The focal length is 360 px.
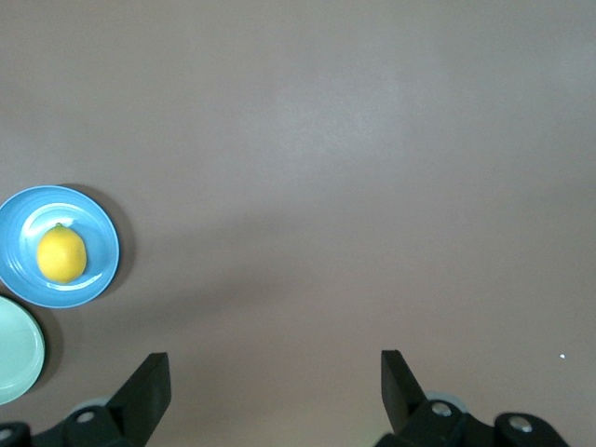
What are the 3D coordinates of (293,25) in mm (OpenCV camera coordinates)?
(-10, -310, 557)

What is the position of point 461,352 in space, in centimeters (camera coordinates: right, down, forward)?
(29.3, 23.2, 65.0)

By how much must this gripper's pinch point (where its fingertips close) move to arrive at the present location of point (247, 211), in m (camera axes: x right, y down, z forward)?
(-0.076, -0.081, 0.431)

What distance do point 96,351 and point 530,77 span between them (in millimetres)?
863

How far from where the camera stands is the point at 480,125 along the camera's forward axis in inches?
23.37

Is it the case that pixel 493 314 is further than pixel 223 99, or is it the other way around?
pixel 493 314

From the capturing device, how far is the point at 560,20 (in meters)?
0.576

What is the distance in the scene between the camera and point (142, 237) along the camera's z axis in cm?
59.2

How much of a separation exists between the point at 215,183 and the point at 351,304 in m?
0.309

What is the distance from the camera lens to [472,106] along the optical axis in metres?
0.588

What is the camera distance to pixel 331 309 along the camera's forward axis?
2.054 ft

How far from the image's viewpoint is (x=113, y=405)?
114 millimetres

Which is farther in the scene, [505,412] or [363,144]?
[505,412]

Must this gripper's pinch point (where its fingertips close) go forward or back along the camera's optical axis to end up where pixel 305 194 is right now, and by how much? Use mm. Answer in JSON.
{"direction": "forward", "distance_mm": 431}

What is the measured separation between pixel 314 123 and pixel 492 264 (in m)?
0.394

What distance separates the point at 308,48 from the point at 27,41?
1.398 ft

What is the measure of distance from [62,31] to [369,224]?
1.848 feet

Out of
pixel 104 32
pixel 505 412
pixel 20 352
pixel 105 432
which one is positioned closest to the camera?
pixel 105 432

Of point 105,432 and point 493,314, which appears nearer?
point 105,432

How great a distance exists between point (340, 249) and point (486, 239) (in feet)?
0.841

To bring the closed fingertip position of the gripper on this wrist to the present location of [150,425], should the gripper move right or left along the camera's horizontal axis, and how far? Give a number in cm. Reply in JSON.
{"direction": "left", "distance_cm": 4.4}

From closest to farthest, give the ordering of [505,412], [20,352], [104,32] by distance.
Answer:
[104,32] < [20,352] < [505,412]

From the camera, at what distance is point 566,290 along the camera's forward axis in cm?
64.4

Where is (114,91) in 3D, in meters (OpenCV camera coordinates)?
(-0.290, -0.208, 0.557)

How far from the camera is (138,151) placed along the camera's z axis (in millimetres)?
572

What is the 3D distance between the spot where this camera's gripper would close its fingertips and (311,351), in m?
0.501

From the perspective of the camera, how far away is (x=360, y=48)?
567 mm
